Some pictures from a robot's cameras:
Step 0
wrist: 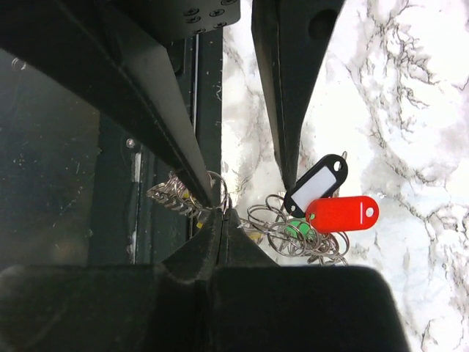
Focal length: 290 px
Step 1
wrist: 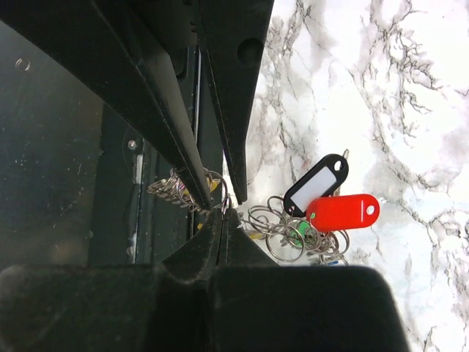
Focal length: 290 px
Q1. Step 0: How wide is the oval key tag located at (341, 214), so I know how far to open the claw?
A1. 0.9 inches

